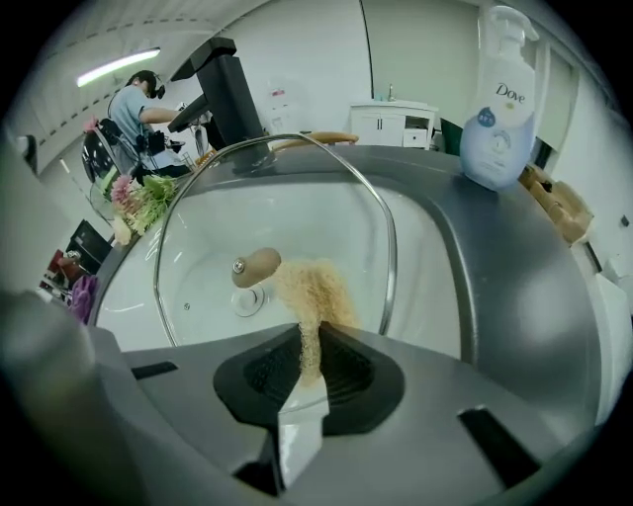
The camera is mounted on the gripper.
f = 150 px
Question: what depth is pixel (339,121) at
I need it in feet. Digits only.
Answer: 6.0

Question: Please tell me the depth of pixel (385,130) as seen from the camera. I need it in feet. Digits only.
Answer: 4.6

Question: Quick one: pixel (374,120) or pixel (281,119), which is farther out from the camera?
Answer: pixel (281,119)

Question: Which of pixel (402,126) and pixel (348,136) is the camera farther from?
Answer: pixel (402,126)

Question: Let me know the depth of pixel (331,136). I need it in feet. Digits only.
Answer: 1.9

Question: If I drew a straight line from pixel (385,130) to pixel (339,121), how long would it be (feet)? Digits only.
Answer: 2.7

